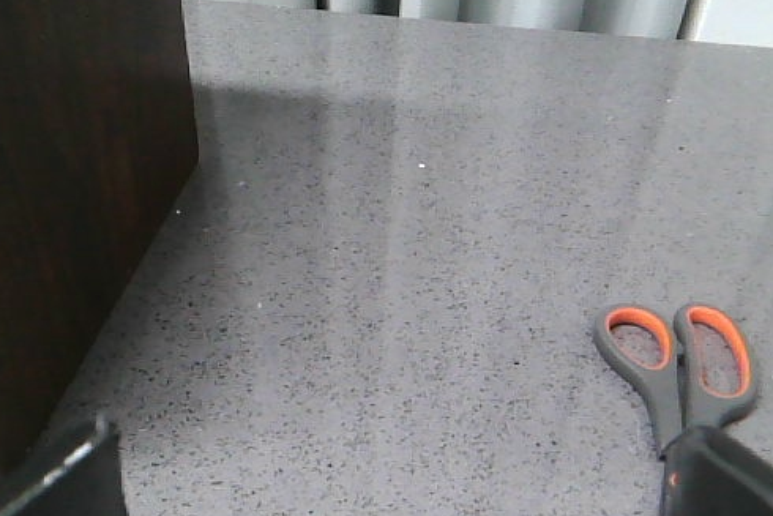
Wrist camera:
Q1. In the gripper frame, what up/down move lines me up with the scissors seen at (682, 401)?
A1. You'd move 0.115 metres down.

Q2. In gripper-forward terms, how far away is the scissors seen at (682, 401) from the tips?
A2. The scissors seen at (682, 401) is 0.215 metres ahead.

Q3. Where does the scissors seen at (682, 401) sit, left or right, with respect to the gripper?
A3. Right, no doubt.

